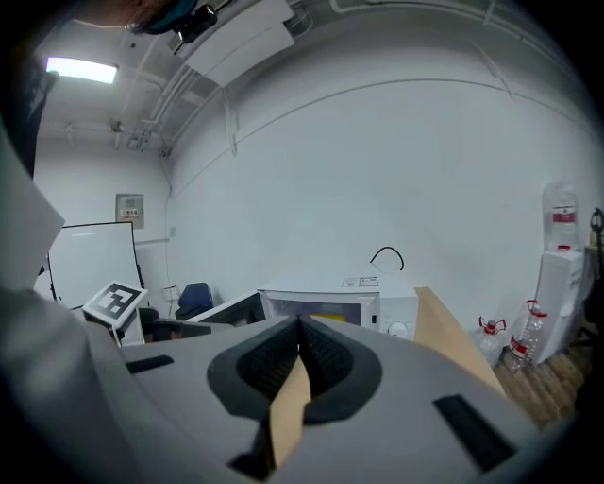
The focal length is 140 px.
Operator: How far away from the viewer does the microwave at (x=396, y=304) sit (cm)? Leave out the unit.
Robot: 23.2
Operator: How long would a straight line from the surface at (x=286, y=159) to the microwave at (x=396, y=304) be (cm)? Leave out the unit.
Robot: 101.5
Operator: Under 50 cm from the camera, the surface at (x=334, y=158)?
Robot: No.
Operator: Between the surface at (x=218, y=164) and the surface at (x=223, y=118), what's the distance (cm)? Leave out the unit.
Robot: 59.5
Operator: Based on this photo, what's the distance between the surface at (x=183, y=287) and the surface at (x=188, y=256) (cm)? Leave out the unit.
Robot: 64.0
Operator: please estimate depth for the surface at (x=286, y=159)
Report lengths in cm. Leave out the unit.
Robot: 90.7
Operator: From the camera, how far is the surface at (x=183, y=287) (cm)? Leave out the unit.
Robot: 177.3
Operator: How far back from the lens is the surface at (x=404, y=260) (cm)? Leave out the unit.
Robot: 67.9
